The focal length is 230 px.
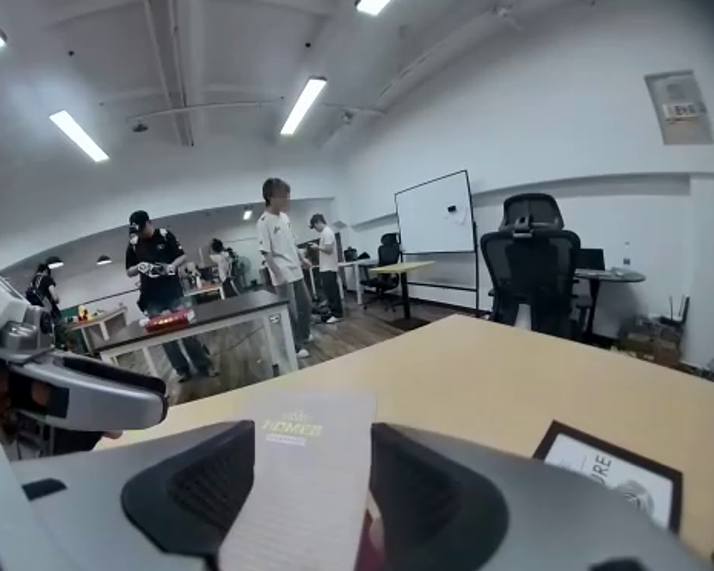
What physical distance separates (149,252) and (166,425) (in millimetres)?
1742

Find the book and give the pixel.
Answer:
(287, 516)

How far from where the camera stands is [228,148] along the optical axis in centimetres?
355.3

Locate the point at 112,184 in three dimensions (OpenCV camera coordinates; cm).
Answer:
(-401.5, -191.4, 252.7)

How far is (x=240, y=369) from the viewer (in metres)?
2.006

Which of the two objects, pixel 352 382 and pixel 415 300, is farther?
pixel 415 300

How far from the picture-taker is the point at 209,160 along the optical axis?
3.419 meters

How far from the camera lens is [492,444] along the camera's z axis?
24.5 centimetres

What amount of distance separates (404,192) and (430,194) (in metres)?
0.473

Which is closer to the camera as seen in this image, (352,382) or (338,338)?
(352,382)

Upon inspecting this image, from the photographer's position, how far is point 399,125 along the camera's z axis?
10.351ft

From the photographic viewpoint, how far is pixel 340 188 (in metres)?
4.815

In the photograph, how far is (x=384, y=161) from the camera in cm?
363.7

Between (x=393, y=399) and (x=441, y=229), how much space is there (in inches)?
110.75

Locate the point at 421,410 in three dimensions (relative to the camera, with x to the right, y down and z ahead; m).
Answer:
(0.106, 0.191, 0.332)

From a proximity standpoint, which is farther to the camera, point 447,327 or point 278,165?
point 278,165

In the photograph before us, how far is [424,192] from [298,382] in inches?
119.58

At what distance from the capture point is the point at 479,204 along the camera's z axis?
255.2 centimetres
